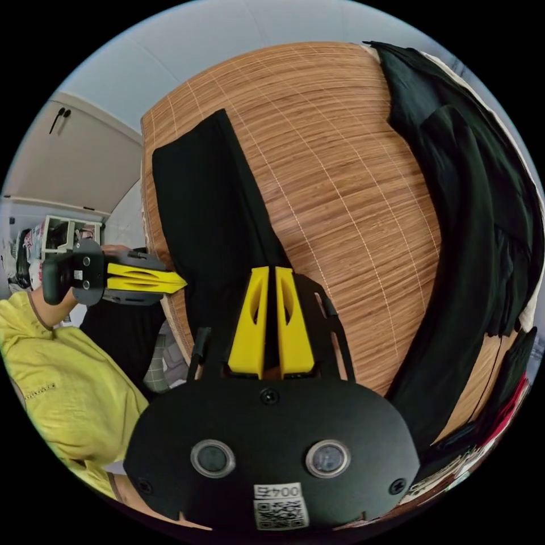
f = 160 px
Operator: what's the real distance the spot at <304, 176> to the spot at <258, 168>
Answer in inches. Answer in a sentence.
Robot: In the real scene, the spot at <304, 176> and the spot at <258, 168> are separated by 2.7 in, point to point.
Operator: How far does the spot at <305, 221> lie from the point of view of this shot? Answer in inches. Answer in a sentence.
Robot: In this image, the depth of the spot at <305, 221> is roughly 7.4 in.
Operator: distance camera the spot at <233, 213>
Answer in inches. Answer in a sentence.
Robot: The spot at <233, 213> appears at a camera distance of 7.7 in.
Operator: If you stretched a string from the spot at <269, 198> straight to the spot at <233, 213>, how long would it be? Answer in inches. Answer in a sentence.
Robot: Going straight from the spot at <269, 198> to the spot at <233, 213> covers 2.0 in.
